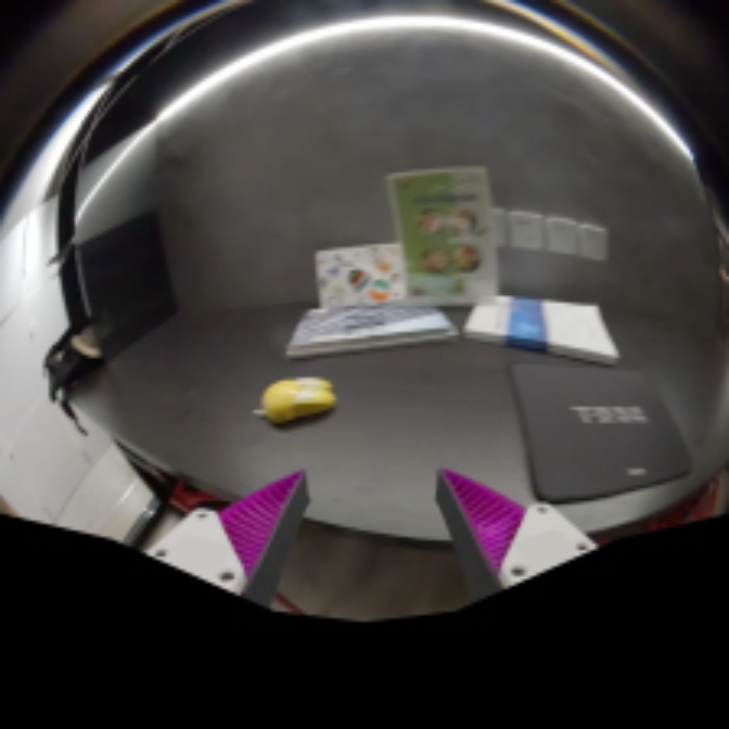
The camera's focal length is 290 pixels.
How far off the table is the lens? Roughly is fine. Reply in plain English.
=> It's 23 cm up.
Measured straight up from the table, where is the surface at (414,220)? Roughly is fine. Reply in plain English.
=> Its height is 21 cm.
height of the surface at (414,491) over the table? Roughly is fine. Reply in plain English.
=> Its height is 0 cm.
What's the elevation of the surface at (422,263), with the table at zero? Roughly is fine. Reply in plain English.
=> Its height is 11 cm.
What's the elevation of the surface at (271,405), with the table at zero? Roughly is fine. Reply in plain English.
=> It's 3 cm up.
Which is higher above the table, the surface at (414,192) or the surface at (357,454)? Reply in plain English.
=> The surface at (414,192) is higher.
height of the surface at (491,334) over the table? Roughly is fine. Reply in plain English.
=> Its height is 2 cm.
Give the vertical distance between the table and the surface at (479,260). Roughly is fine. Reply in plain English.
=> Its height is 12 cm.
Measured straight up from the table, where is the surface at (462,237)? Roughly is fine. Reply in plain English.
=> Its height is 17 cm.
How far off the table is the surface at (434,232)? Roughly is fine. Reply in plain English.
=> Its height is 18 cm.
